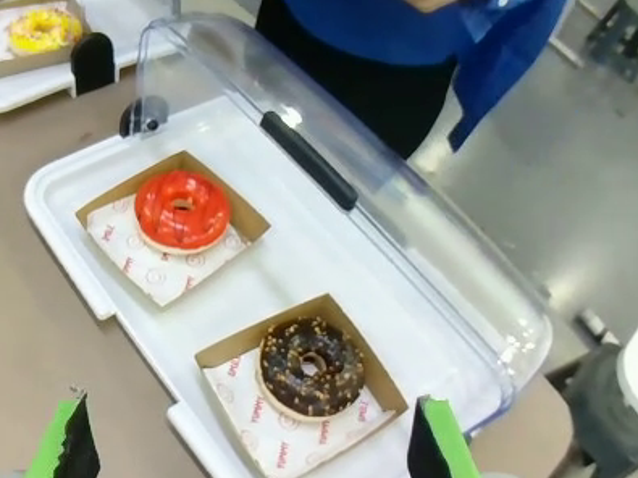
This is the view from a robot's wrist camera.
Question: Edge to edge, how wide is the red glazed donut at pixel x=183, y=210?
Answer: roughly 8.9 centimetres

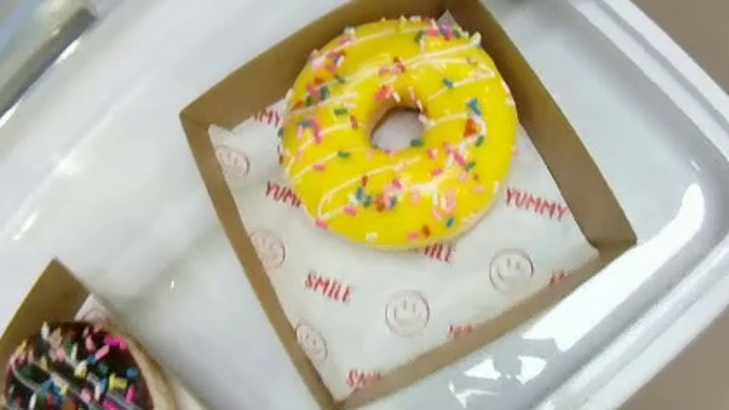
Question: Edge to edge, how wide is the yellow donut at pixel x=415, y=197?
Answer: roughly 9.0 centimetres

